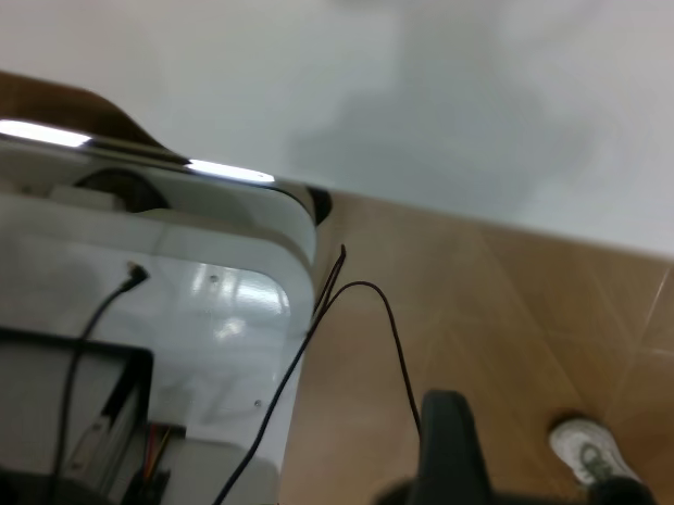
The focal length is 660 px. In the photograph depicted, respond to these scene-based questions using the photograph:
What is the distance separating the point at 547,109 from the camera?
1.168 feet

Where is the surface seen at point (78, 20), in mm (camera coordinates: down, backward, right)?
(-117, -335, -130)

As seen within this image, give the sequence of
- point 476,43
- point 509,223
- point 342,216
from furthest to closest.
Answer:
point 342,216
point 509,223
point 476,43

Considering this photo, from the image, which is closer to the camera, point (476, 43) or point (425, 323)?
point (476, 43)

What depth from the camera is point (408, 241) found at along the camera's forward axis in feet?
4.425

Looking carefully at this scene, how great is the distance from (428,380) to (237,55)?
1232mm

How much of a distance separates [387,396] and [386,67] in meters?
1.230

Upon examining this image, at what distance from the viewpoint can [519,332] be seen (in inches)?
56.55

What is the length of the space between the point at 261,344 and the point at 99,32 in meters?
0.266

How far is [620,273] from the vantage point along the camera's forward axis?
1.381 m

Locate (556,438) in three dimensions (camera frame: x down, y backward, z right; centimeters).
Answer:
(42.2, -151.6, 49.6)

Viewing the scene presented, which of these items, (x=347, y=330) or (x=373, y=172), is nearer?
(x=373, y=172)

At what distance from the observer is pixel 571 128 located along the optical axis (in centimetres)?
36.1

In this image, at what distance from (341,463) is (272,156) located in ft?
4.341

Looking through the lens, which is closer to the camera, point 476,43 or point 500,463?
point 476,43

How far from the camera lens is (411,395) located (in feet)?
4.897

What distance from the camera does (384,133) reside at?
359 mm

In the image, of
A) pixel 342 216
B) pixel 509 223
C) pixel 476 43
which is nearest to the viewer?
pixel 476 43

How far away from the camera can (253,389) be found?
53.9 cm

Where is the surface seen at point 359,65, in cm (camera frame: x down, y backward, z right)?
(-9.7, -34.5, 1.2)

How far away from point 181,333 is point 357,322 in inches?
36.52

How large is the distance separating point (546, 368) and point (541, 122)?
1.214 meters

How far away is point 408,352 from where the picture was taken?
1.453 meters
